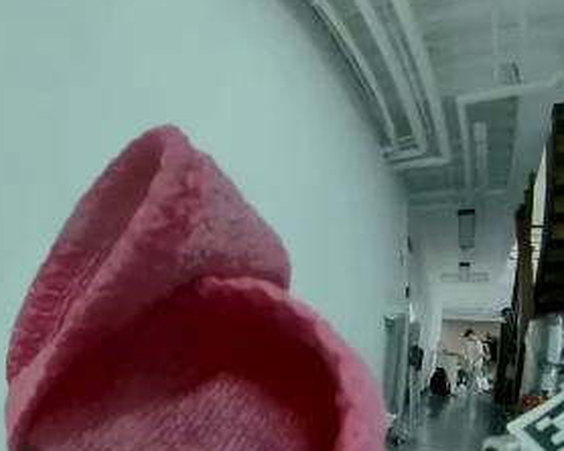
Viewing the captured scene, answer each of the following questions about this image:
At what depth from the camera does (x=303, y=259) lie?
1288 millimetres

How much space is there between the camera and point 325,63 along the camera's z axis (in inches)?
77.60

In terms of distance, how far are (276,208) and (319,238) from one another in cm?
36.7

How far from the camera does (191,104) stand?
863 millimetres

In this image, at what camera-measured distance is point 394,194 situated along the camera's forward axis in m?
3.123

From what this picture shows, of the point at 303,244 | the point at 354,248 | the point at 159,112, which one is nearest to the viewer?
the point at 159,112

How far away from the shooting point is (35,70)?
489 millimetres

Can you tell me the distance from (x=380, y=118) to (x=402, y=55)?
28.63 inches

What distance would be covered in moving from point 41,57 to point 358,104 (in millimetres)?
2273

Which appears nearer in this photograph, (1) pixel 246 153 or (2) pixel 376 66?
(1) pixel 246 153

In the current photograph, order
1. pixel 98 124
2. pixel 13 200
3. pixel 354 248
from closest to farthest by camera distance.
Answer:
pixel 13 200 → pixel 98 124 → pixel 354 248

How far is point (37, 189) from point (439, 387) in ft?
21.866

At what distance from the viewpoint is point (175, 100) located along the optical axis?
0.811m

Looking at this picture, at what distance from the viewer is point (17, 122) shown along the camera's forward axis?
44.4 centimetres

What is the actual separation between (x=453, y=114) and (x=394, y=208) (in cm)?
97.8

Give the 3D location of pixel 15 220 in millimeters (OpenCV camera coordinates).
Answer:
(-449, -37, 411)

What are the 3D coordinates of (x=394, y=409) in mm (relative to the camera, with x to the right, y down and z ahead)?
(950, 1354, 2120)

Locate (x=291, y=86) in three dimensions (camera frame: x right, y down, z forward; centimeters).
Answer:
(5.8, -64.5, 146.2)

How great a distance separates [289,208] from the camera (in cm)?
123.9

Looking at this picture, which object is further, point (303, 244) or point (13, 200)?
point (303, 244)

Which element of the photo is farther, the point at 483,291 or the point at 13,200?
the point at 483,291

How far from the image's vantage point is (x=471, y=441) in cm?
216.2

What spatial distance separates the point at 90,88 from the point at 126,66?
13.6 centimetres
